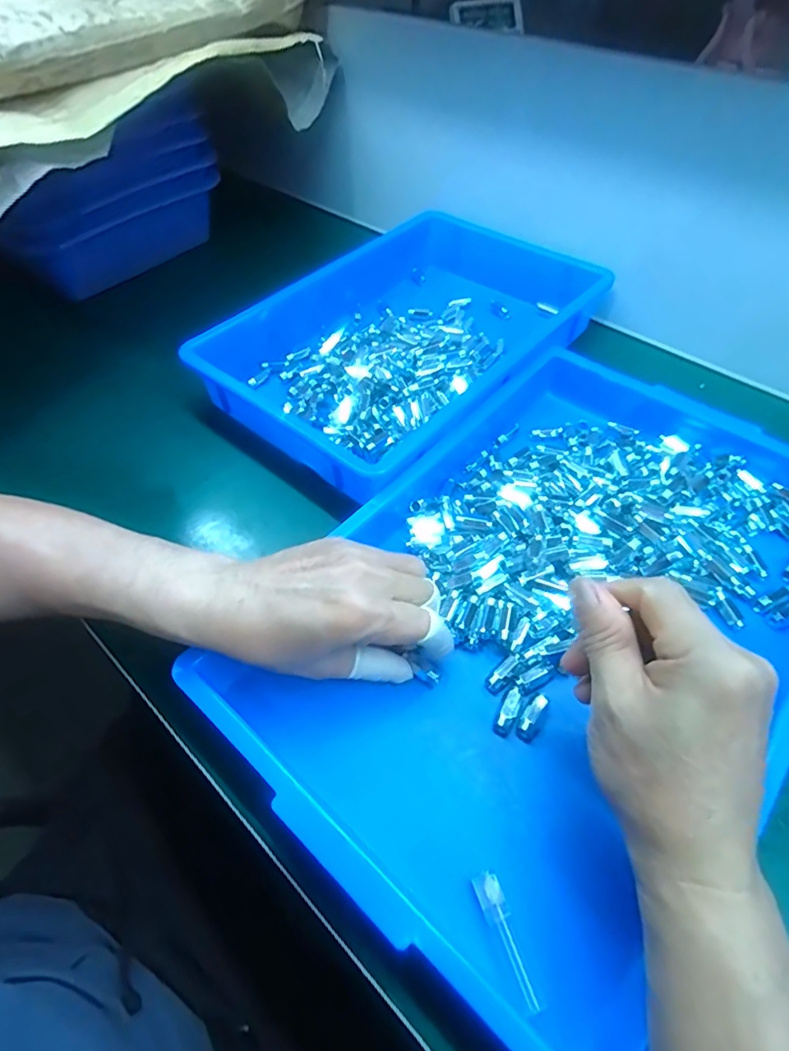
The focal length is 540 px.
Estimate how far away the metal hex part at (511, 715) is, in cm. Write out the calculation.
Opposite edges: (518, 687), (500, 736)
True span ≈ 3.3 cm
Span in the image = √((518 − 500)² + (736 − 687)²) = 52 px
Depth = focal length × true span ÷ span in the image = 540 × 3.3 ÷ 52 = 34.3 cm
